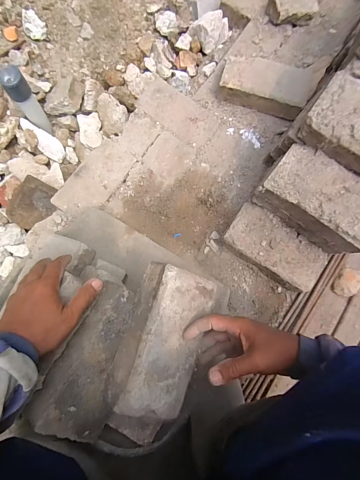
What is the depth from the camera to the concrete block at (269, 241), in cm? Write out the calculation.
Edges: (232, 221), (318, 278)
Physical size across the view ≈ 22.8 cm
Size in the image = √((318 − 232)² + (278 − 221)²) = 103 px
Focal length ≈ 280 px
Depth = focal length × physical size ÷ size in the image = 280 × 22.8 ÷ 103 = 62.0 cm
